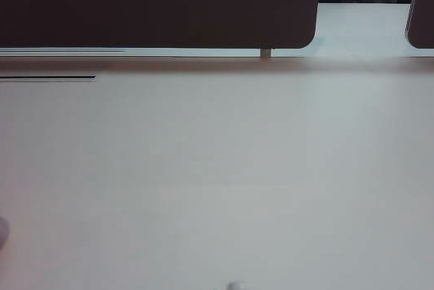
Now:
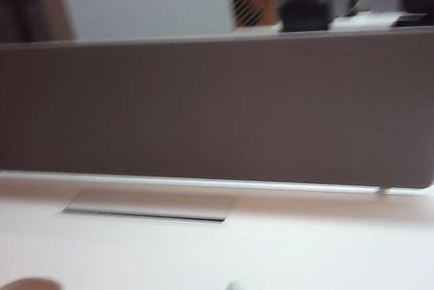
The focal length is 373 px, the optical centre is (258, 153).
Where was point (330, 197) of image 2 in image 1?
[215, 60]
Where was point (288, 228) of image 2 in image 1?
[169, 80]
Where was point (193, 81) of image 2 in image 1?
out of view
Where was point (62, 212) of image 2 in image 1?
out of view
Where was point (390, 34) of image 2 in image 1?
out of view
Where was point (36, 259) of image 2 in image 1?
out of view
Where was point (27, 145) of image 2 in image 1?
out of view
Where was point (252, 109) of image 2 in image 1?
out of view
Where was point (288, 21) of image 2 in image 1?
out of view
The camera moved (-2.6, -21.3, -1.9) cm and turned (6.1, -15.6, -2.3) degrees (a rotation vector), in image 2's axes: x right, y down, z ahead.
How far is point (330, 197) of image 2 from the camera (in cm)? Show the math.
In image 1: (215, 60)
Lens distortion: small
Corrected for the turn = (215, 60) rotated by (-6.1, 15.6, 2.3) degrees = (320, 101)
Shift in y = 101 - 197 = -96 px
Pixels from centre = 101 - 153 = -52 px
Depth = (focal length * move down - pixels from centre * move ahead) / shift = (373 * (-21.3) - (-52) * (-1.9)) / (-96) = (-7944.9 - 98.8) / (-96) = -8043.7 / (-96) = 83.8 cm
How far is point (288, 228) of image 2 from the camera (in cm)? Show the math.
In image 1: (169, 80)
Lens distortion: small
Corrected for the turn = (169, 80) rotated by (-6.1, 15.6, 2.3) degrees = (275, 121)
Shift in y = 121 - 228 = -107 px
Pixels from centre = 121 - 153 = -32 px
Depth = (focal length * move down - pixels from centre * move ahead) / shift = (373 * (-21.3) - (-32) * (-1.9)) / (-107) = (-7944.9 - 60.8) / (-107) = -8005.7 / (-107) = 74.8 cm
